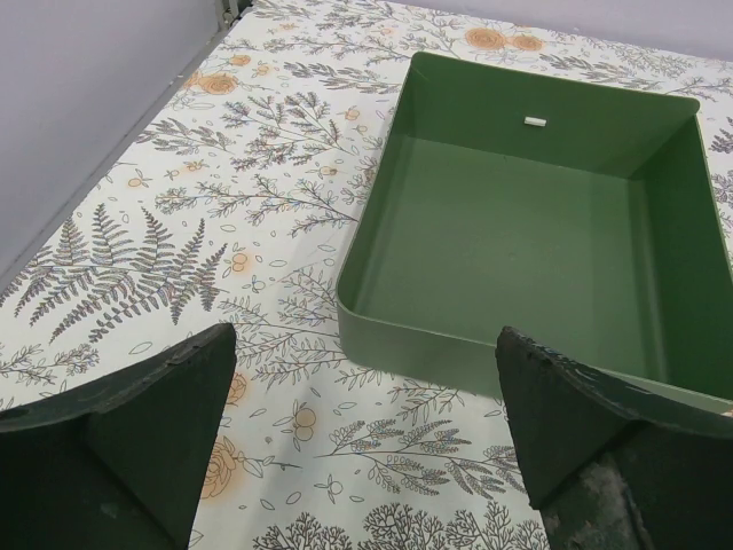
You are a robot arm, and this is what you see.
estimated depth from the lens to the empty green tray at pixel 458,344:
0.190 m
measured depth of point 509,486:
0.210 m
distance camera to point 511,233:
0.294 m
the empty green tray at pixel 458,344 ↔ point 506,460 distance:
0.072 m
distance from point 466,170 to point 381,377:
0.170 m
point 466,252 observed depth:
0.283 m
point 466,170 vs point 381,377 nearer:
Point 381,377
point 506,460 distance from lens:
0.217 m
